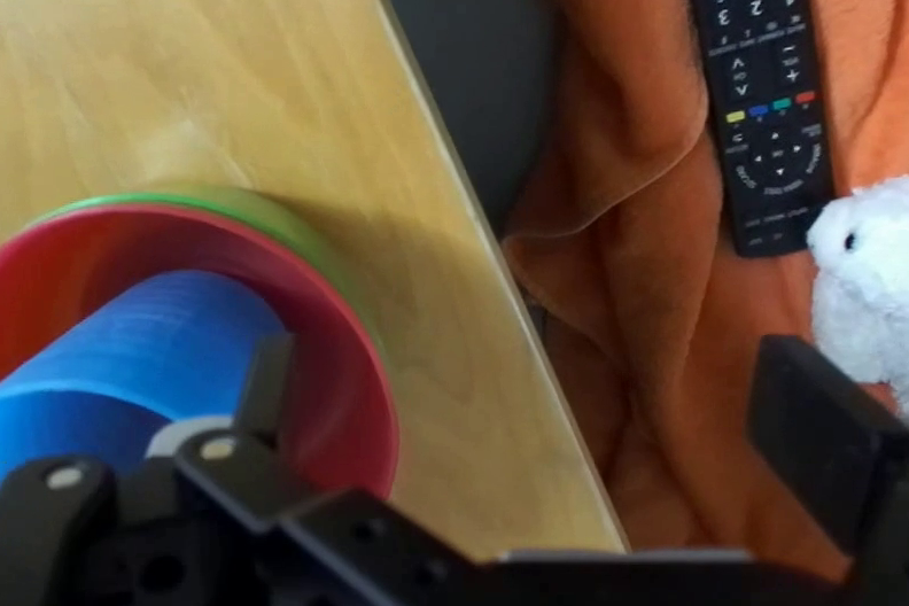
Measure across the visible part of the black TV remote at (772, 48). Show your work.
Real span ≈ 4.9 cm
Edge pixels: (703, 59), (813, 42)
Span in pixels = sqrt((813 - 703)^2 + (59 - 42)^2) = 111 px
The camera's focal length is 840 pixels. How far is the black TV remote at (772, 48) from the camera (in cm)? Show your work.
Depth = focal length * real span / span in pixels = 840 * 4.9 / 111 = 37.1 cm
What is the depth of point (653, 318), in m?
0.438
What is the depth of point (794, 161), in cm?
40.3
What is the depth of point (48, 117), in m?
0.244
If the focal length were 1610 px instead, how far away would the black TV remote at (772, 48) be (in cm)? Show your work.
Depth = focal length * real span / span in pixels = 1610 * 4.9 / 111 = 71.1 cm
